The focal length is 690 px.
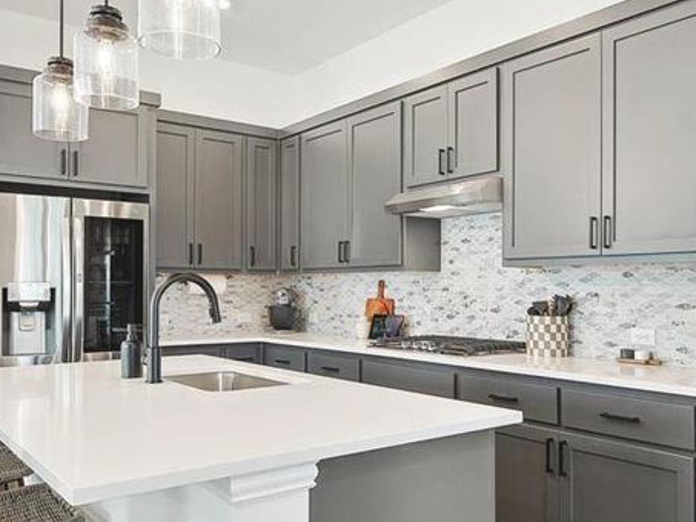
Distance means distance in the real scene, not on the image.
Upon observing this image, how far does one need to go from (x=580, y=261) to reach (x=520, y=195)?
17.9 inches

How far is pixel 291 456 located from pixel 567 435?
1.79 meters

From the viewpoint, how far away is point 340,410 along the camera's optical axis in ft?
5.79

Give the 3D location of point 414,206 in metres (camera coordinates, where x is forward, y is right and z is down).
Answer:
(3.90, 0.38, -0.31)

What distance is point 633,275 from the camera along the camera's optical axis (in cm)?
316

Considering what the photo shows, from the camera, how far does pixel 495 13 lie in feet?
12.9

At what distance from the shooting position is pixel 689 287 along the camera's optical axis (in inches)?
116

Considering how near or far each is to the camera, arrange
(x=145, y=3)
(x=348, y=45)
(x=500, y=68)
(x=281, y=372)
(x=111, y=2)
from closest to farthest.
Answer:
1. (x=145, y=3)
2. (x=281, y=372)
3. (x=500, y=68)
4. (x=111, y=2)
5. (x=348, y=45)

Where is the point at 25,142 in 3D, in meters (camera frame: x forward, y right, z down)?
(3.98, -1.82, -0.67)

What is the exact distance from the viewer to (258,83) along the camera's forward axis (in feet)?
18.3

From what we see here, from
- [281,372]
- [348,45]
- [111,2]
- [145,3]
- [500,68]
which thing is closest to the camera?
[145,3]

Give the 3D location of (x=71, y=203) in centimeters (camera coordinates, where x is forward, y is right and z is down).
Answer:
(401, -158, -33)

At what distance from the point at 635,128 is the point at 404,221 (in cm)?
159

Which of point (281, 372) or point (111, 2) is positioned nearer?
point (281, 372)

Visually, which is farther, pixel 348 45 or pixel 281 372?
pixel 348 45

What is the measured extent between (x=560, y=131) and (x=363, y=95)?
208cm

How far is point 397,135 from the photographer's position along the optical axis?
13.6 ft

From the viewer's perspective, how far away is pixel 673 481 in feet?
7.89

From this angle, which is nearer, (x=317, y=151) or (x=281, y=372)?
(x=281, y=372)

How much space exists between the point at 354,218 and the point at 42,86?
2.27 meters

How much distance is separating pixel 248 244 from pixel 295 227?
370mm

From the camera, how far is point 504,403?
119 inches

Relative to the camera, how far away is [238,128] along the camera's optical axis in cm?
505
